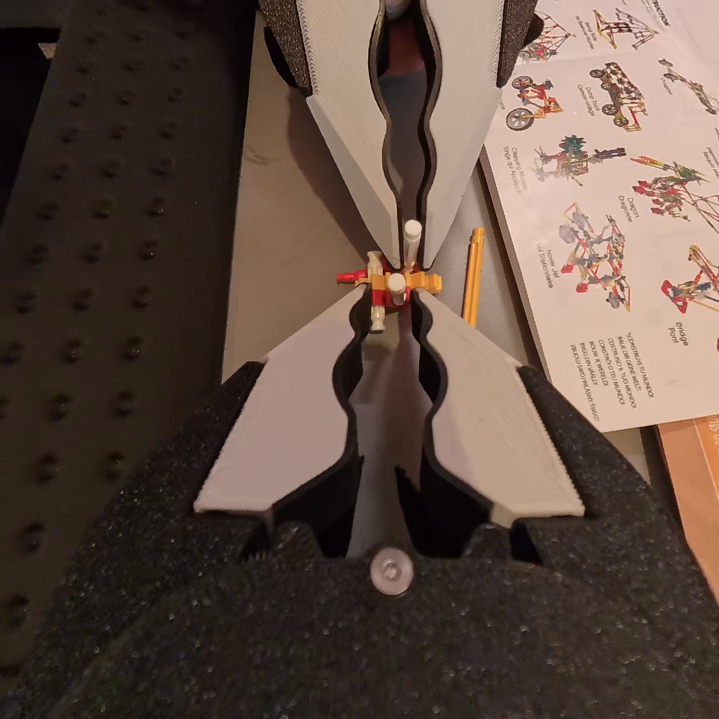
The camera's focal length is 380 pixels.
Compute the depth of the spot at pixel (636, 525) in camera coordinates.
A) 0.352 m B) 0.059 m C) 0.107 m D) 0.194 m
B)
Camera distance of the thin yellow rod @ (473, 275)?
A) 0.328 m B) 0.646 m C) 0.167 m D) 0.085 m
C)
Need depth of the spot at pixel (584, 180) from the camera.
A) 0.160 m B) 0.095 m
A)
